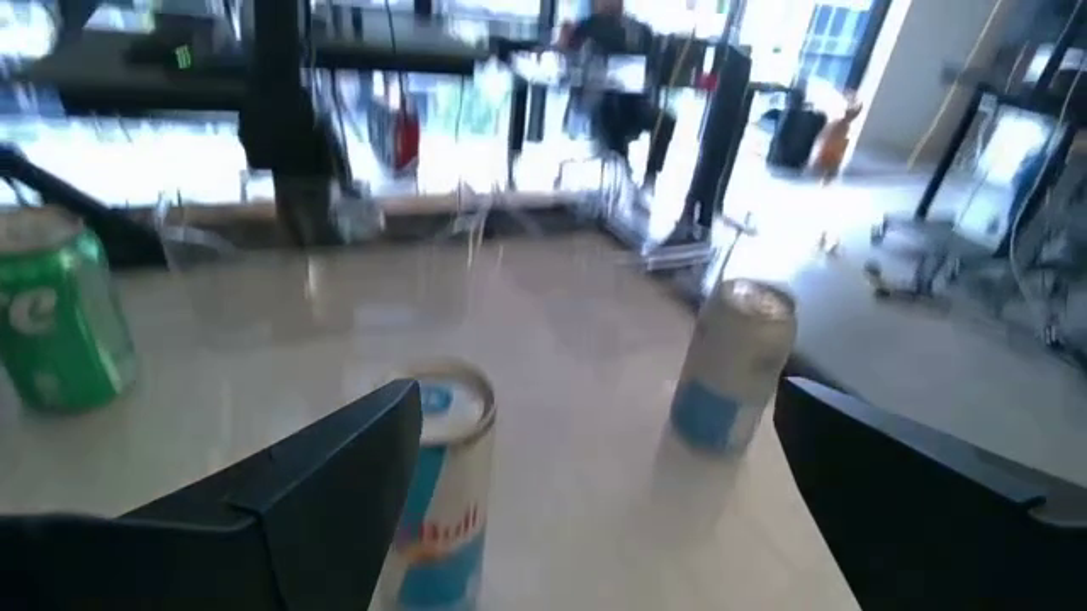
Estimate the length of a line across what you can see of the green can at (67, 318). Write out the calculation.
True size ≈ 13.0 cm
Edges: (67, 216), (67, 411)
Size in the image = 411 - 216 = 195 px
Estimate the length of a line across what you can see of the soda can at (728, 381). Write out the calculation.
True size ≈ 12.8 cm
Edges: (706, 448), (761, 284)
Size in the image = sqrt((761 - 706)^2 + (448 - 284)^2) = 173 px
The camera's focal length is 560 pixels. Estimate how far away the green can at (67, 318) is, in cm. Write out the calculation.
Depth = focal length * true size / size in the image = 560 * 13.0 / 195 = 37.3 cm
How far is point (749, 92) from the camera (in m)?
2.982
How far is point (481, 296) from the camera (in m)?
0.587
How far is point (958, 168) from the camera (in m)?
3.837
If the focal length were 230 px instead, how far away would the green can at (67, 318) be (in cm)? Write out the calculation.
Depth = focal length * true size / size in the image = 230 * 13.0 / 195 = 15.3 cm
